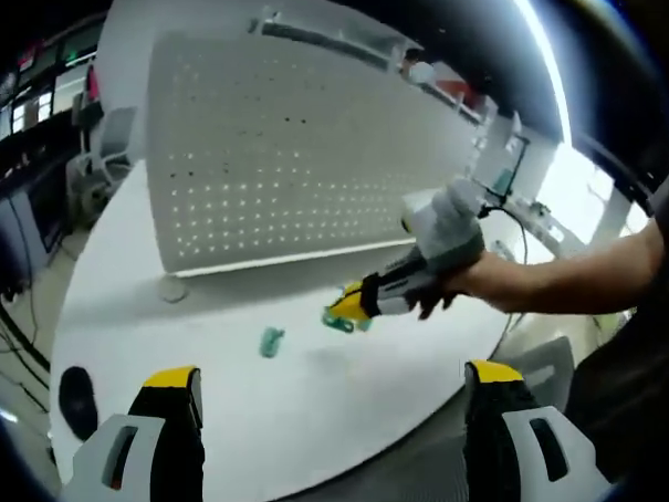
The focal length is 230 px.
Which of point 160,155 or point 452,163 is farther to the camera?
point 452,163

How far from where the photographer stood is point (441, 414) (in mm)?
261

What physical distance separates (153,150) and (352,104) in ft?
0.964

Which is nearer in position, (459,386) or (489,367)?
(489,367)

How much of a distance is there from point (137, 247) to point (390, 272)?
1.583 ft

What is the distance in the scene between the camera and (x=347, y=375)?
0.286 metres

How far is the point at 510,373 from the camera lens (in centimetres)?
7.6

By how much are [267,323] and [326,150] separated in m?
0.280

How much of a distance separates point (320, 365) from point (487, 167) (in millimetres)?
5440

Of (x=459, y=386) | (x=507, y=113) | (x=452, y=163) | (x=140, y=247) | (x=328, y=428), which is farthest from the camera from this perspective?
(x=507, y=113)

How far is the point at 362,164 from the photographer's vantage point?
40.0cm

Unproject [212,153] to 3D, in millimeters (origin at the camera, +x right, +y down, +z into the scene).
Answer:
(-160, -131, 262)

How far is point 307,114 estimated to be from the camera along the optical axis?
296 millimetres

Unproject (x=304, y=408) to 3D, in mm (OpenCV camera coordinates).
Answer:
(-35, 188, 234)

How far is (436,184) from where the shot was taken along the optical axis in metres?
0.549

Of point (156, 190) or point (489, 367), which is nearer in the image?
point (489, 367)

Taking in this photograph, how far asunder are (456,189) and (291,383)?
0.280 meters

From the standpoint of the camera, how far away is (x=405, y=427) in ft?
0.762

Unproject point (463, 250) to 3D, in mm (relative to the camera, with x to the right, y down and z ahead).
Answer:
(116, -1, 189)

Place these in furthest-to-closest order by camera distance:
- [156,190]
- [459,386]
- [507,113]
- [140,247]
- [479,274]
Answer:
[507,113] > [140,247] > [459,386] > [156,190] > [479,274]

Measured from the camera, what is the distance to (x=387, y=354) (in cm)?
33.0

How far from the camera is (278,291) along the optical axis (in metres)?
0.382

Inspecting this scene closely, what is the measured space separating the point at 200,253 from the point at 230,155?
167mm
